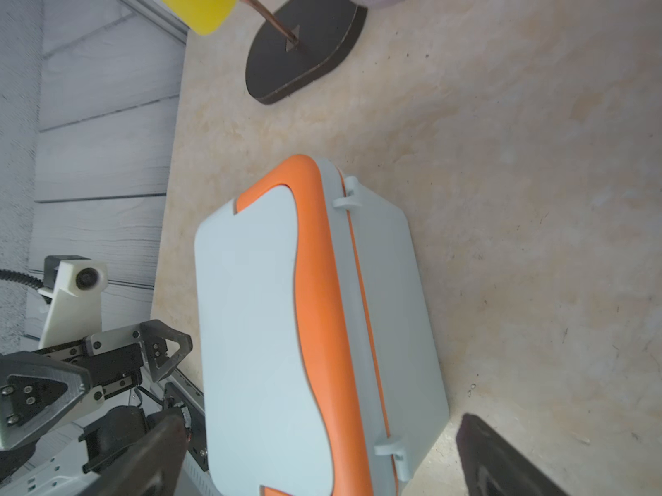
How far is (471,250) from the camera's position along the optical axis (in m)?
0.250

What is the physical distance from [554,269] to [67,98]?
872mm

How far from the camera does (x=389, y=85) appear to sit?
317mm

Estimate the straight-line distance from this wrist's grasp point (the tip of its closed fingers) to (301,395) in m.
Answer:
0.069

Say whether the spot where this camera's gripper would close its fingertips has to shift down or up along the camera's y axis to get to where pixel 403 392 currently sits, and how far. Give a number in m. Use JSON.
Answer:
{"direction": "down", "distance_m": 0.037}

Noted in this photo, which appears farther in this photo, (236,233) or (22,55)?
(22,55)

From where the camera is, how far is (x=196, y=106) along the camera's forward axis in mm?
617

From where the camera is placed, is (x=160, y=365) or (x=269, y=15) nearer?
(x=160, y=365)

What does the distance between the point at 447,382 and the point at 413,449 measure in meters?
0.090

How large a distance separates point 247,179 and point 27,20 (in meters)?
0.517

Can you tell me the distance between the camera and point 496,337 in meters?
0.232

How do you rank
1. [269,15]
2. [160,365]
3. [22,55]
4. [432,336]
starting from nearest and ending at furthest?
[432,336], [160,365], [269,15], [22,55]

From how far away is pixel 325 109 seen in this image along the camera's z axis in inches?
14.90

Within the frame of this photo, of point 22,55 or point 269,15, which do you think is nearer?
point 269,15

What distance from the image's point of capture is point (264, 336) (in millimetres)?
178

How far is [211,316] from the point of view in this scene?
220 millimetres

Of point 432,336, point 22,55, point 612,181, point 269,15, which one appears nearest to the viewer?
point 612,181

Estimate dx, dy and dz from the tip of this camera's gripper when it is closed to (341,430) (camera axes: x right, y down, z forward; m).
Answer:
(0.007, 0.034, 0.047)

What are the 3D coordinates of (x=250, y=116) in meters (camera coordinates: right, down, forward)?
(-0.143, -0.213, 0.490)

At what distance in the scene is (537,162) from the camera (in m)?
0.226

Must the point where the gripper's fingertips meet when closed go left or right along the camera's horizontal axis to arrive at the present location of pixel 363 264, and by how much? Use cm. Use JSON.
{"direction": "right", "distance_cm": 2.3}

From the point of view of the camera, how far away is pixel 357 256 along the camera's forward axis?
0.585 feet

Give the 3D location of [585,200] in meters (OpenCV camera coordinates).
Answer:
(0.183, -0.032, 0.207)

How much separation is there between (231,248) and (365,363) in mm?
125

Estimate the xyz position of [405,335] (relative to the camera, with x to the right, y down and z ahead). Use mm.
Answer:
(57, 64, 214)

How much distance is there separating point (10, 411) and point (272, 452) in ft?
0.683

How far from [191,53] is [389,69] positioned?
0.566m
